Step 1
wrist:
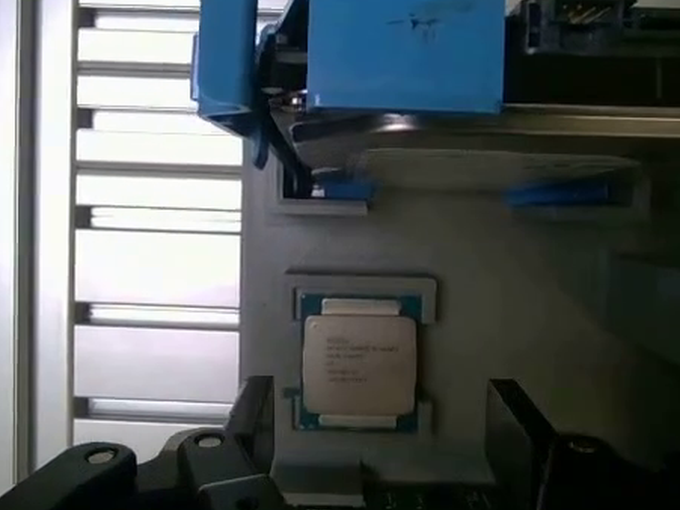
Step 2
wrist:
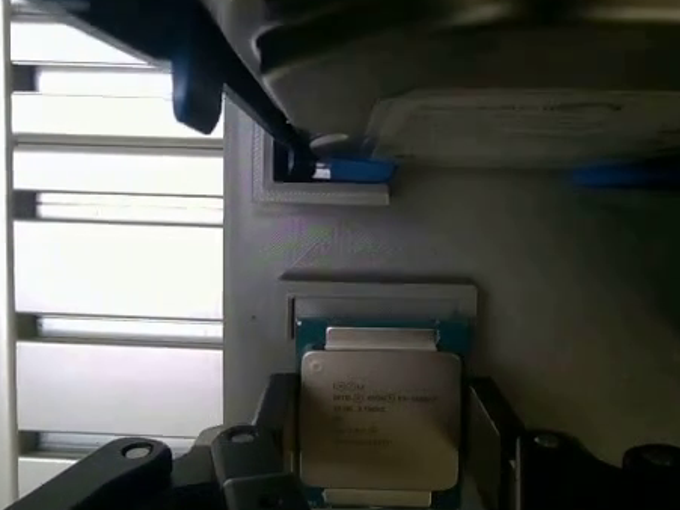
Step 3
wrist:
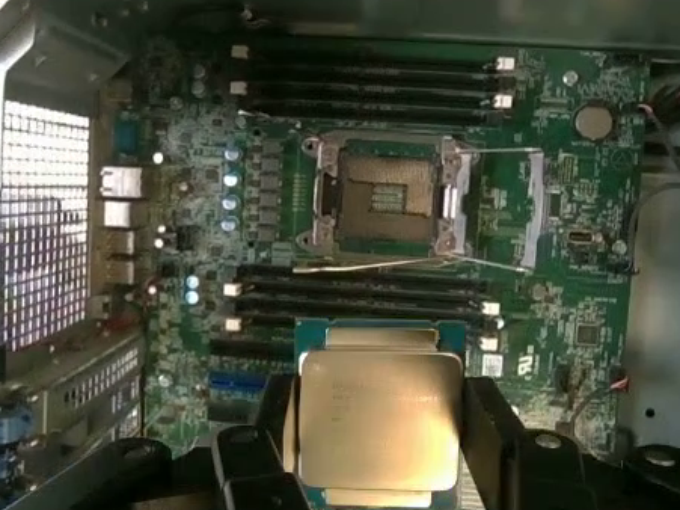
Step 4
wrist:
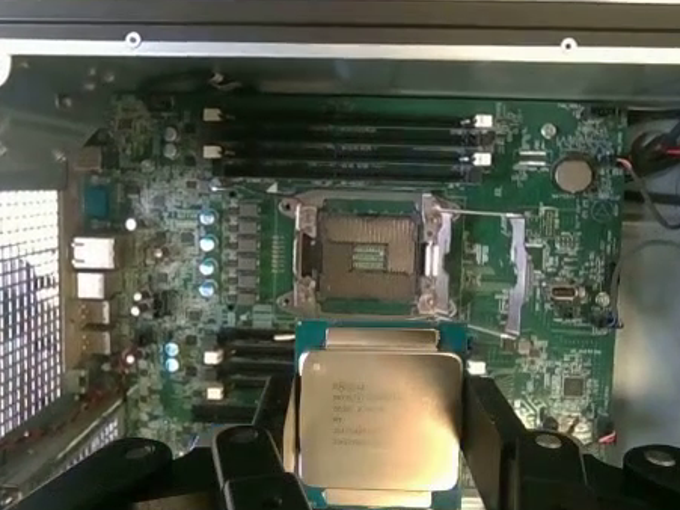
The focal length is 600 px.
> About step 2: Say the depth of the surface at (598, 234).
17.8 centimetres
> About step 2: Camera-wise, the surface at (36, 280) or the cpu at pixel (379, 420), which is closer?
the cpu at pixel (379, 420)
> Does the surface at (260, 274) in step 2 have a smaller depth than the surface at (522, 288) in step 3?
yes
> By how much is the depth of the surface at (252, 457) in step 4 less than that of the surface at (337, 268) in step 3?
25.5 centimetres
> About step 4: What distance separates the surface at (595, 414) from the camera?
35.3 centimetres
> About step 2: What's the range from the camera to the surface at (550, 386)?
18.4 centimetres
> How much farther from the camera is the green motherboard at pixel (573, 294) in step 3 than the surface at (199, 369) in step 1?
10.5 centimetres
